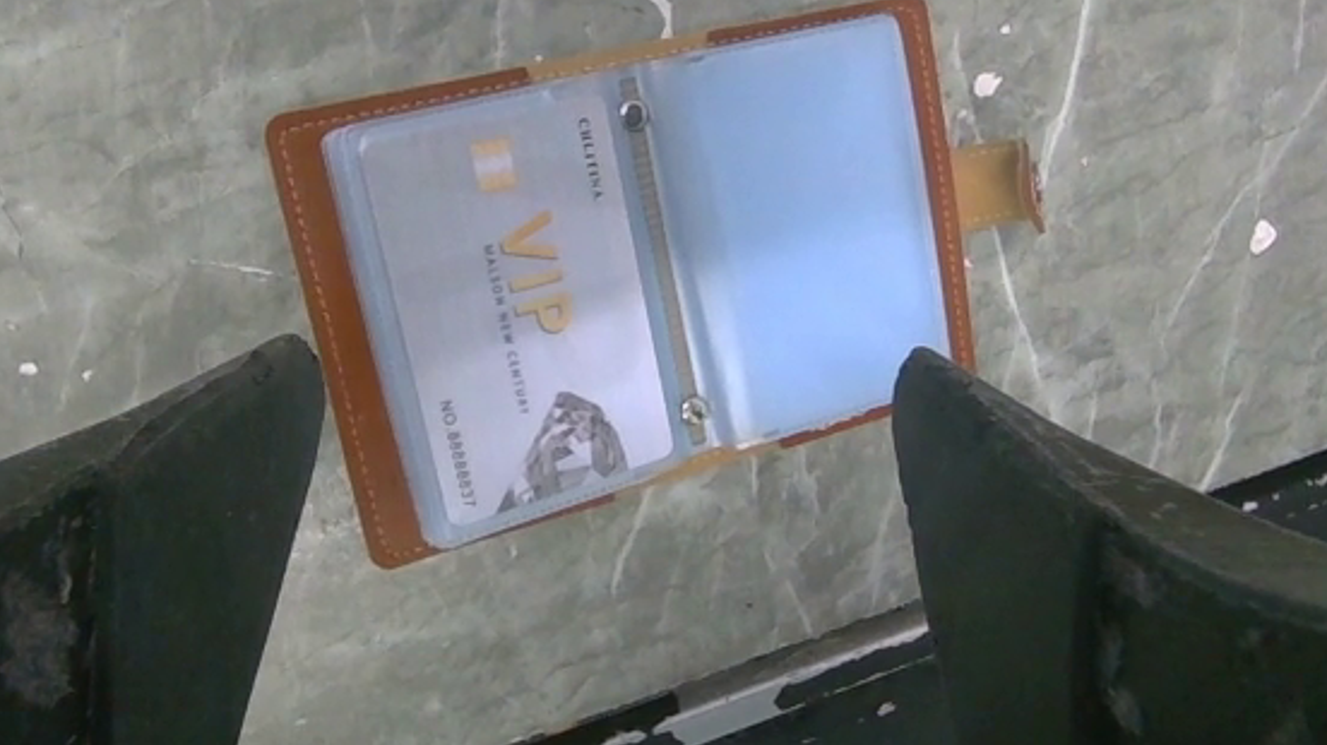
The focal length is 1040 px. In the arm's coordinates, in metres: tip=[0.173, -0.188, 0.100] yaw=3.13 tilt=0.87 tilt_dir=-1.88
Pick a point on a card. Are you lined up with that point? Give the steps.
Card: pixel (496, 188)
Going straight down, the gripper lands at: (495, 290)
Gap right in the image ≈ 0.000 m
Gap up in the image ≈ 0.023 m
Image right, in the arm's axes = (cos(yaw), sin(yaw)) = (cos(3.13), sin(3.13)) = (-1.000, 0.012)
Image up, in the arm's axes = (-sin(yaw), cos(yaw)) = (-0.012, -1.000)
Move = gap right * image right + gap up * image up = 0.000 * (-1.000, 0.012) + 0.023 * (-0.012, -1.000) = (0.000, -0.023) m
Target = tip + move = (0.173, -0.188) + (0.000, -0.023) = (0.173, -0.211) m
Length of the move = sqrt(0.000^2 + (-0.023)^2) = 0.023 m
Lined up (within 0.02 m)? 0.023 >= 0.02, so no
